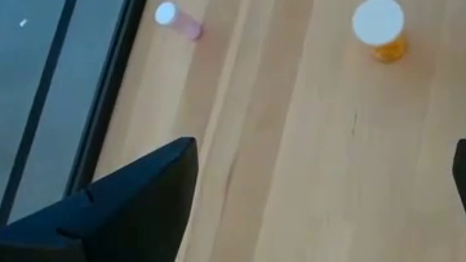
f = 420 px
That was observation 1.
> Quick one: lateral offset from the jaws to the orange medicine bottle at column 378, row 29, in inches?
2.8 right
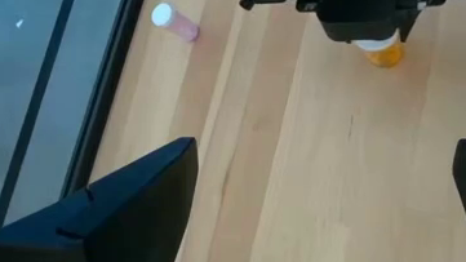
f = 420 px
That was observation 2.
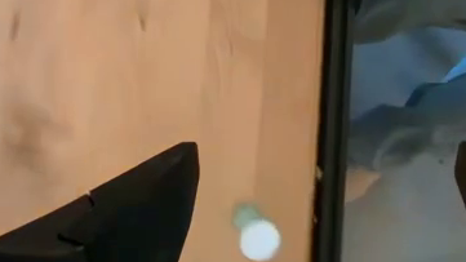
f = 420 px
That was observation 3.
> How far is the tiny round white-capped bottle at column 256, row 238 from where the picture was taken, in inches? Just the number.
10.9
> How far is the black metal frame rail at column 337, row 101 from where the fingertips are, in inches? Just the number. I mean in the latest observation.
10.0
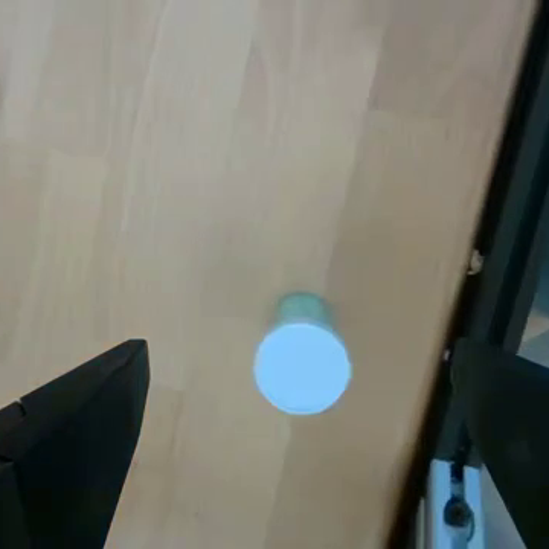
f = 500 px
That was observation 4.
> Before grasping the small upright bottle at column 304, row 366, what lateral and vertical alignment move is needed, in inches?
0.2 right / 0.5 down
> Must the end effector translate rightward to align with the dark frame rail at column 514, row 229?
yes
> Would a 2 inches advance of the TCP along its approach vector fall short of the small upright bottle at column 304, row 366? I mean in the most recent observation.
no
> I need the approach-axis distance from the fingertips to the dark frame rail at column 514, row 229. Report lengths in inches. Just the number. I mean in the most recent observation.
3.2
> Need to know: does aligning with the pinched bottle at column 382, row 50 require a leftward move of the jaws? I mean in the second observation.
no
